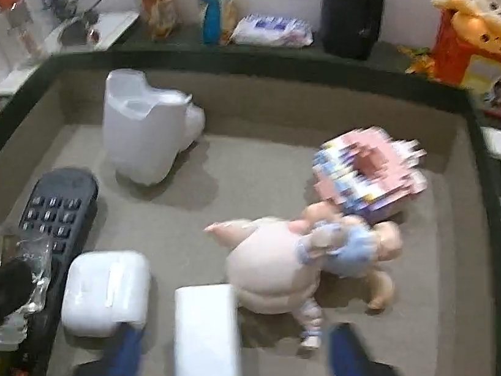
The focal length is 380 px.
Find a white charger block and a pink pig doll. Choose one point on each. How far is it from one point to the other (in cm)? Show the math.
White charger block: pixel (206, 355), depth ≈ 12.8 cm
Pink pig doll: pixel (275, 262), depth ≈ 14.2 cm
Gap across the image ≈ 4.1 cm
Depth gap = 14.2 − 12.8 = 1.4 cm
Straight-line distance = √(gap across the image² + depth gap²) = √(4.1² + 1.4²) = 4.3 cm
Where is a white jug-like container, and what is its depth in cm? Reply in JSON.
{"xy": [141, 135], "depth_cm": 18.8}
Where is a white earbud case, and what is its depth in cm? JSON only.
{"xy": [105, 294], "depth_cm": 16.3}
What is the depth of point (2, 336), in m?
0.144
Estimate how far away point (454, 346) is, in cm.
14.9
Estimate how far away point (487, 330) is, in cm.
12.6
